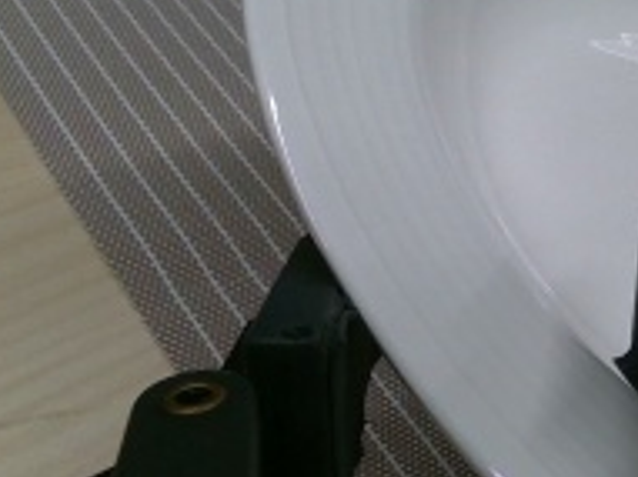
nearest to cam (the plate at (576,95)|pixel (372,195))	Pixel (372,195)
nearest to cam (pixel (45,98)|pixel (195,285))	Pixel (195,285)
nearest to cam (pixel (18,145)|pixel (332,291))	Pixel (332,291)
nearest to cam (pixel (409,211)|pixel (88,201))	Pixel (409,211)
